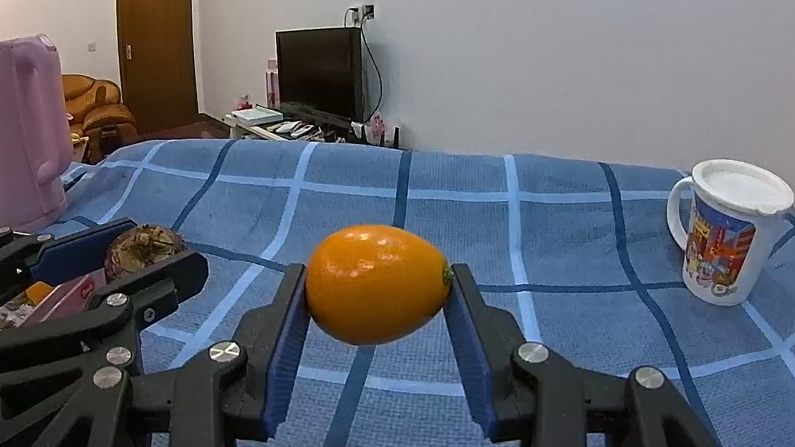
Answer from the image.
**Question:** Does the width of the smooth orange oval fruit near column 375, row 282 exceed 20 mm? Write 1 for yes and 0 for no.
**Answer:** 1

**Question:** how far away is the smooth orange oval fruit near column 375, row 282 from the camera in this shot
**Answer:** approximately 99 mm

